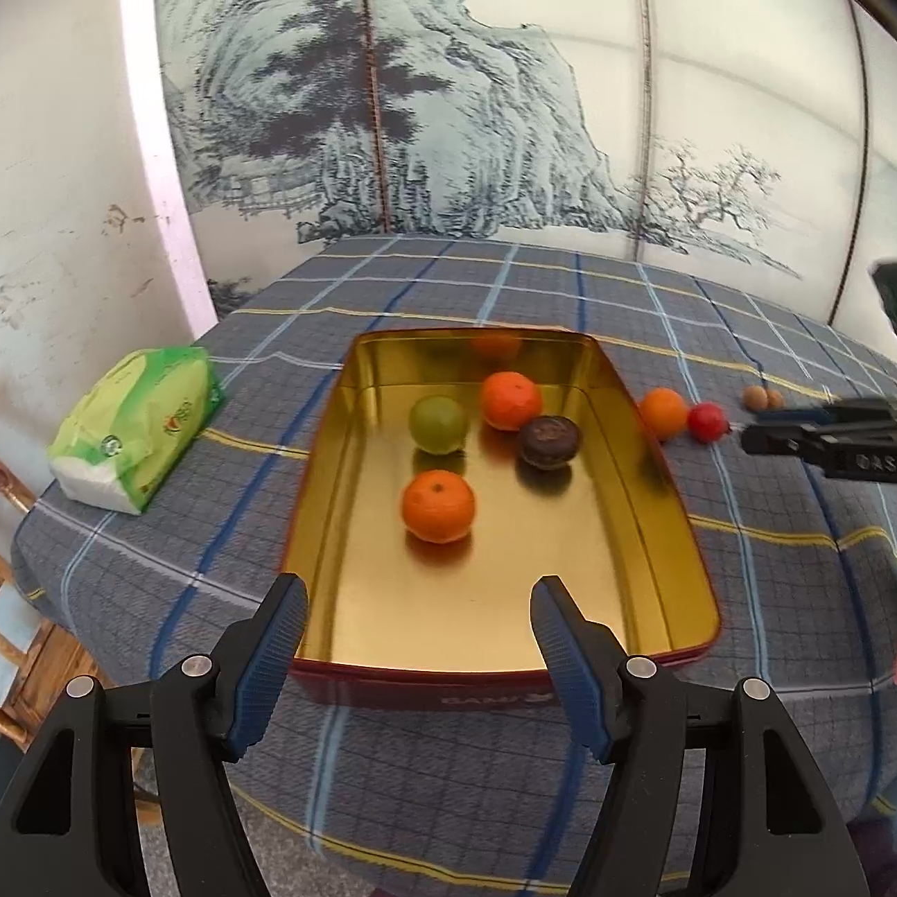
Suppose the robot wants the gold-lined red tin located at column 658, row 479 dead centre in its view. Should it rotate the camera left or right?
[1] left
[2] right
[2] right
Trimming a strip off just one side edge, which side, right or left, would you crop to cut out the green tissue pack located at column 138, row 430 but keep the dark brown fruit located at column 549, row 441?
[1] left
[2] right
[1] left
If I'm looking into the lens and want the green fruit located at column 438, row 425 moved next to the green tissue pack located at column 138, row 430, do I move it to my right or left?
[1] left
[2] right
[2] right
